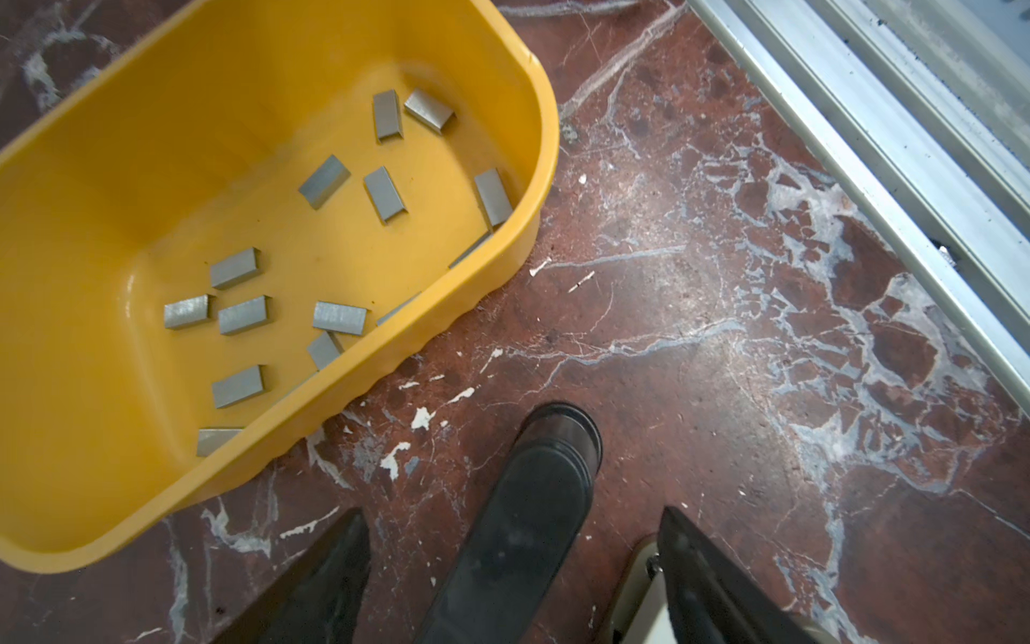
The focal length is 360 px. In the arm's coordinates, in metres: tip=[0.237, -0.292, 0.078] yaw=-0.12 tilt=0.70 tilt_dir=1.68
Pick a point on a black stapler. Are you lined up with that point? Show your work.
Black stapler: pixel (535, 491)
Where the gripper would land if lowered vertically: (516, 519)
Gap right in the picture ≈ 0.005 m
Gap up in the picture ≈ 0.007 m
Picture right, in the arm's axes = (cos(yaw), sin(yaw)) = (cos(-0.12), sin(-0.12)) = (0.993, -0.120)
Picture up, in the arm's axes = (-sin(yaw), cos(yaw)) = (0.120, 0.993)
Move = gap right × picture right + gap up × picture up = 0.005 × (0.993, -0.120) + 0.007 × (0.120, 0.993) = (0.006, 0.006) m
New position = tip + move = (0.237, -0.292) + (0.006, 0.006) = (0.243, -0.286) m
Distance to move = √(0.006² + 0.006²) = 0.008 m
Lined up (within 0.02 m)? 0.008 < 0.02, so yes
